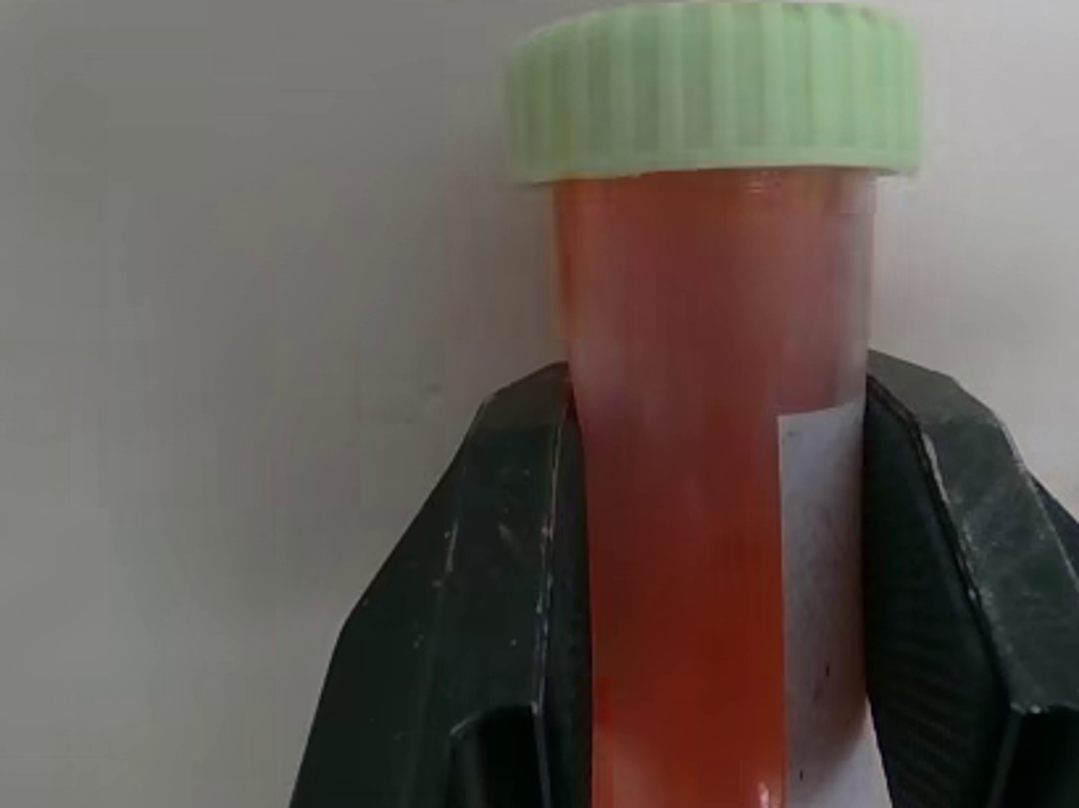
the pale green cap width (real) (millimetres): 11
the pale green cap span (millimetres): 31
